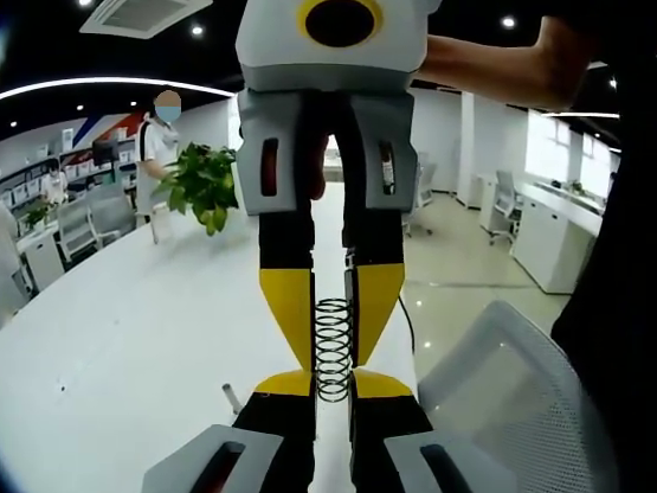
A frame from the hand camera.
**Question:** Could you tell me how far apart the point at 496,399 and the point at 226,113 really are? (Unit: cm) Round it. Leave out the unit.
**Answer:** 649

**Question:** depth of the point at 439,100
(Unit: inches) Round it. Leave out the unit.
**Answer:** 169

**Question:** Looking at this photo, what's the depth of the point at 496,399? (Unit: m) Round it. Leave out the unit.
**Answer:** 0.19

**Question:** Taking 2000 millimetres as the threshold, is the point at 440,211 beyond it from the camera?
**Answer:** Yes.

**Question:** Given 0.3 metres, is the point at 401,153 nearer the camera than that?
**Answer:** Yes.

